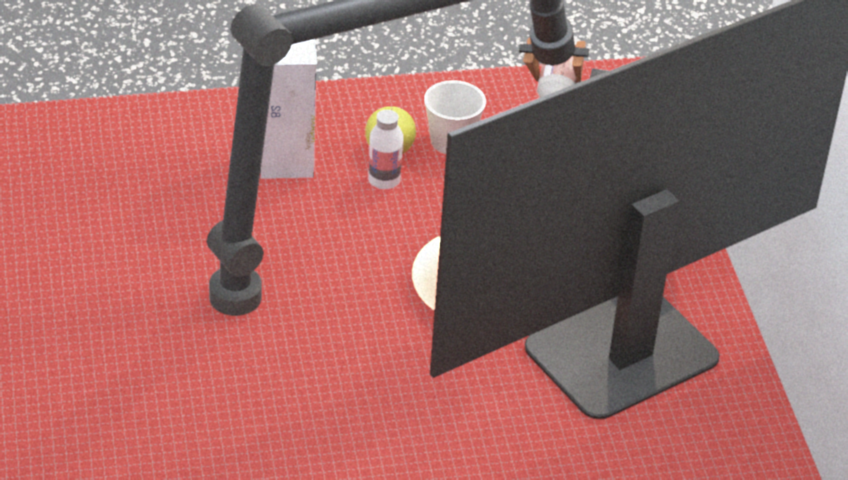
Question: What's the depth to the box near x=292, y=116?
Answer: Close to 3.06 m.

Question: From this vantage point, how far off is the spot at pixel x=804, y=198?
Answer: Approximately 2.93 m.

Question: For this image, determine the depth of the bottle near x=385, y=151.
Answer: Maybe 3.08 m.

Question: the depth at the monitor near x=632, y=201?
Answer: 2.71 m.

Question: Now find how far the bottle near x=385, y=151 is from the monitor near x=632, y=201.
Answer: About 0.49 m.

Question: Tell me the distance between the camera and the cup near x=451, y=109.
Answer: Depth: 3.22 m.

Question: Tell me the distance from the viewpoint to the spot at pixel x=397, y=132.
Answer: It's roughly 3.08 m from the lens.

